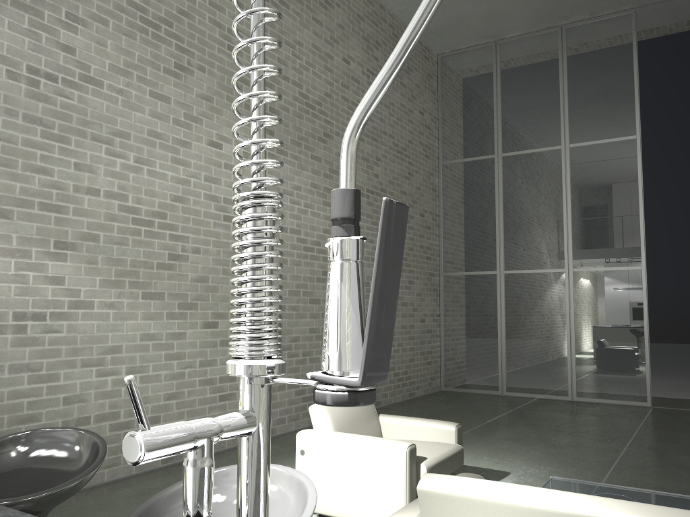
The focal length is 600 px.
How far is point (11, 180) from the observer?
13.5ft

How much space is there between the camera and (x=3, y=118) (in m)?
4.07

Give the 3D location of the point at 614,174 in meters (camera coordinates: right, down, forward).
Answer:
(4.11, -1.28, 9.10)

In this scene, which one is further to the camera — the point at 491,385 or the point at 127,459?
the point at 491,385

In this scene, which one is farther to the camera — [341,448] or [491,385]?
[491,385]

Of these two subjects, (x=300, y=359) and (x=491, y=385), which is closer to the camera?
(x=300, y=359)

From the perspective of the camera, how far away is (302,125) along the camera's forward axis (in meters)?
7.11

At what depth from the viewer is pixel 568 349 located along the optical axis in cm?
923

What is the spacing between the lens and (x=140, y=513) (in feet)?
4.68

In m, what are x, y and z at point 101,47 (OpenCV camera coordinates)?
(-1.94, -1.68, 4.76)

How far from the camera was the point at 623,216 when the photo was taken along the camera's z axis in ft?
29.5

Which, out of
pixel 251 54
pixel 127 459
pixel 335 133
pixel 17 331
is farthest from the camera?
pixel 335 133

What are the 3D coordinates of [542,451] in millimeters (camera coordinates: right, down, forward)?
(1917, 1872, 5793)

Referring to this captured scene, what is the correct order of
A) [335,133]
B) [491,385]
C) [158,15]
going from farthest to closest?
[491,385], [335,133], [158,15]

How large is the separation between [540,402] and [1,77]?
8005 mm

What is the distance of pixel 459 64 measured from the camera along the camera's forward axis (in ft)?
34.7

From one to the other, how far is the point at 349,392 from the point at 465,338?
10.1 m

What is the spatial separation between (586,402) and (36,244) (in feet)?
25.7

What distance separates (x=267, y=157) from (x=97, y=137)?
6.99ft

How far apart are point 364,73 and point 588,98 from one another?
3678 mm

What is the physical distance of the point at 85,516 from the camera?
3.88m

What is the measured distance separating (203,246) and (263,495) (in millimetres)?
5435

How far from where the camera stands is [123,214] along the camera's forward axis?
4879 millimetres
